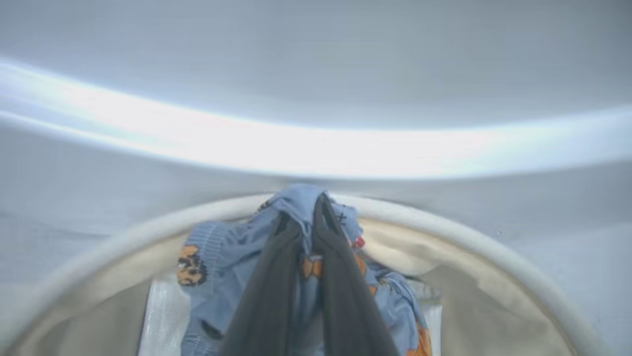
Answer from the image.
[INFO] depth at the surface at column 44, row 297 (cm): 12.0
